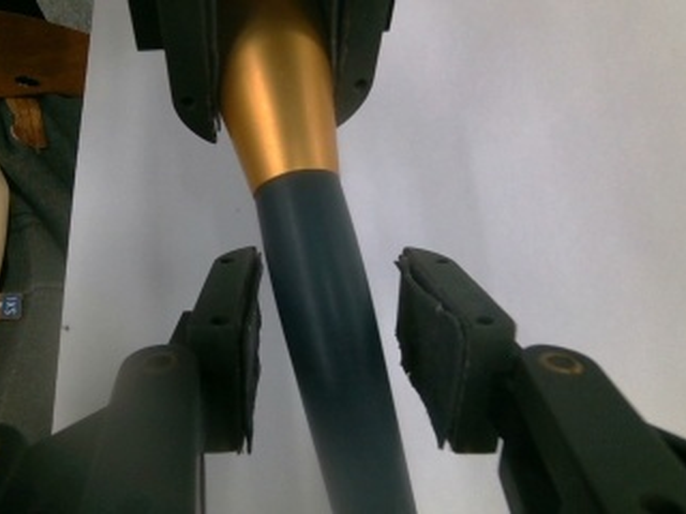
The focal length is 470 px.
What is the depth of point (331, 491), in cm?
7.4
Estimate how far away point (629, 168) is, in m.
0.164
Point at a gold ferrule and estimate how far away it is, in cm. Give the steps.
Position in the image: (277, 82)
Opposite edges: (222, 96), (331, 87)
Apparent span = √((331 − 222)² + (96 − 87)²) = 109 px
Actual span ≈ 2.3 cm
Depth = focal length × actual span / apparent span = 470 × 2.3 / 109 = 9.9 cm
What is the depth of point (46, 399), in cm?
22.7
